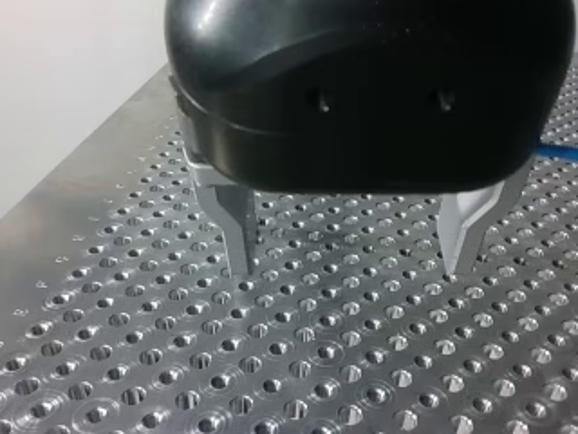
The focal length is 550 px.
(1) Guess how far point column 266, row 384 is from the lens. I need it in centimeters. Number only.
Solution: 21.0
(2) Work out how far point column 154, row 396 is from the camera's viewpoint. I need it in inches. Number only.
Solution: 8.0
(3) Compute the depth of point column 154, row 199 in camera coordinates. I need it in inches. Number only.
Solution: 13.1
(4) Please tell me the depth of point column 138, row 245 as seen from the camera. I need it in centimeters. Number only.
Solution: 29.0
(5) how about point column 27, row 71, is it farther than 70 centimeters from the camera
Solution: Yes.
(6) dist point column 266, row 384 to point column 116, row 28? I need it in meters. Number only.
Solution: 1.127
